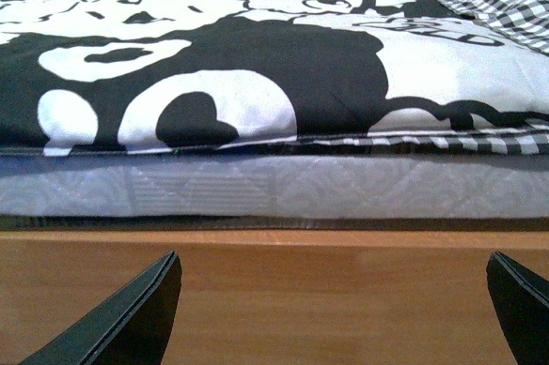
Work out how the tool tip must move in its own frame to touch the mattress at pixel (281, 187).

left by 2.2 cm, down by 6.1 cm and forward by 14.4 cm

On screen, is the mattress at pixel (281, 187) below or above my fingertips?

above

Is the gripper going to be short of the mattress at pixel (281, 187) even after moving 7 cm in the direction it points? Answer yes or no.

yes

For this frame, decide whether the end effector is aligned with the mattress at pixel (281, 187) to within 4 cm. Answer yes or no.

no

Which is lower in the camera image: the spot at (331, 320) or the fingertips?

the spot at (331, 320)

